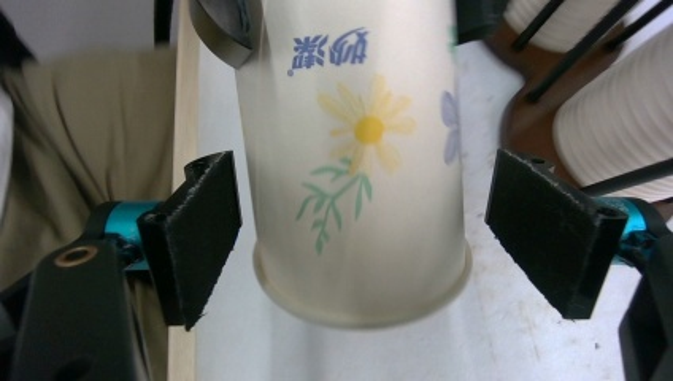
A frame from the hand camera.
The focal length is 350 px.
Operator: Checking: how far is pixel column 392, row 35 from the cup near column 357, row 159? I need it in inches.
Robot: 0.9 inches
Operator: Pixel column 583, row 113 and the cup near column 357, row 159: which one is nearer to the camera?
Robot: the cup near column 357, row 159
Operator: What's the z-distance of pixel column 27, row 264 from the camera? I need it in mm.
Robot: 234 millimeters
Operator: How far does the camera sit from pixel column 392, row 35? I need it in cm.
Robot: 6.1 centimeters
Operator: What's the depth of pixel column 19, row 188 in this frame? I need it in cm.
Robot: 24.4 centimeters
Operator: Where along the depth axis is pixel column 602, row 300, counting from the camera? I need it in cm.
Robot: 18.2 centimeters
